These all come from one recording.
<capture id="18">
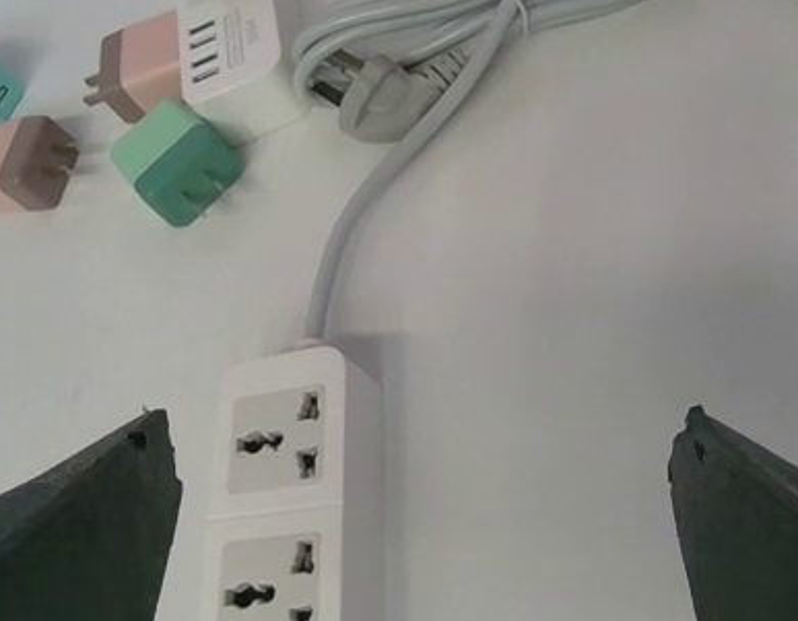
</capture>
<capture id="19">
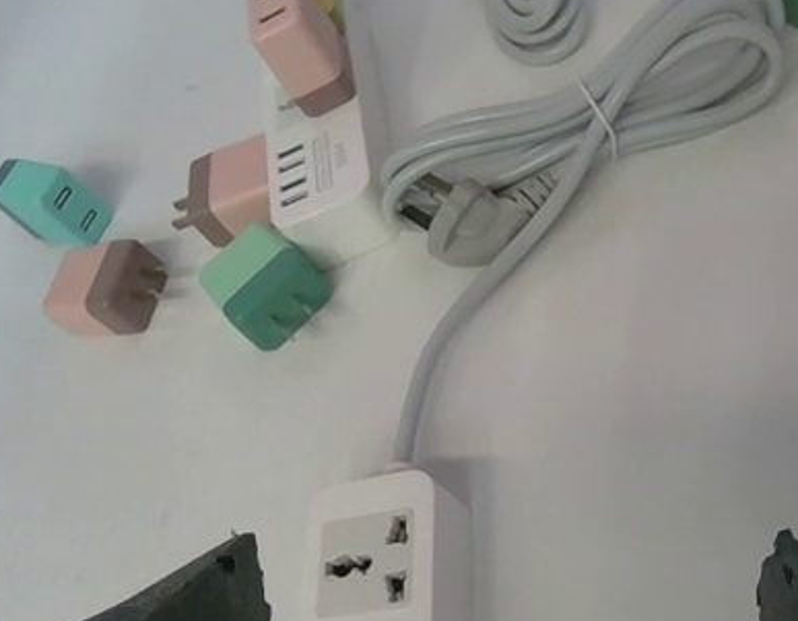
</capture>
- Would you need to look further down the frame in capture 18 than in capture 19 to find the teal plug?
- no
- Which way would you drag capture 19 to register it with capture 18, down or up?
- up
